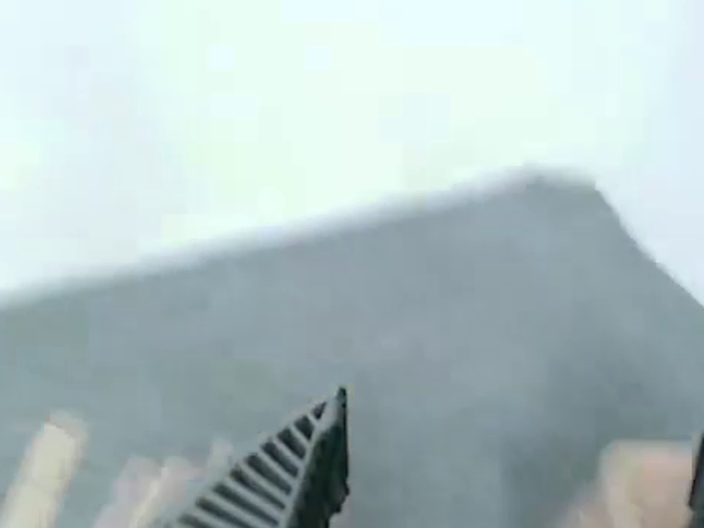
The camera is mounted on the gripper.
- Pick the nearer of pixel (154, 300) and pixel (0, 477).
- pixel (0, 477)
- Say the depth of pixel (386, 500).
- roughly 40.8 cm
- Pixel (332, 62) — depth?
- roughly 47.0 cm
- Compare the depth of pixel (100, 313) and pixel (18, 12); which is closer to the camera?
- pixel (18, 12)
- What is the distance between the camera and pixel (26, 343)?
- roughly 43.9 cm
